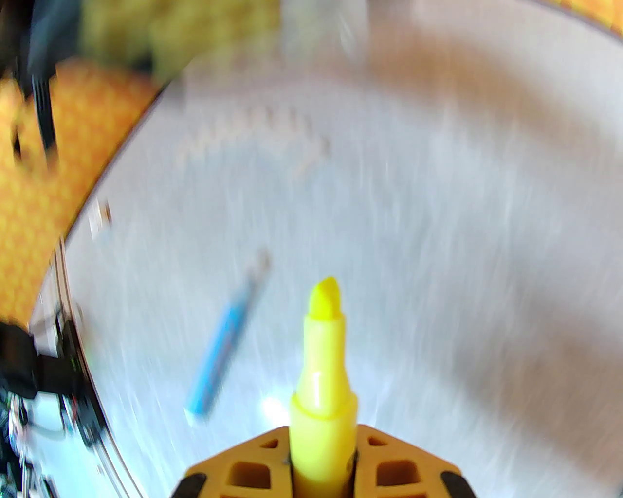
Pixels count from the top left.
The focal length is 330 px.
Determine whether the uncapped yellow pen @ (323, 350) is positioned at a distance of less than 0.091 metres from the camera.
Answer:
Yes
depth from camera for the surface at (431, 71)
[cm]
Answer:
22.9
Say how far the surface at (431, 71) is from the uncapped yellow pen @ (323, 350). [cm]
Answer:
27.0
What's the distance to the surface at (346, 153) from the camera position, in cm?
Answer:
23.8
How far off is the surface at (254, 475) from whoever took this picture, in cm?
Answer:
6.8
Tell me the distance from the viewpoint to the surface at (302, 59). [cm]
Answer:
30.8
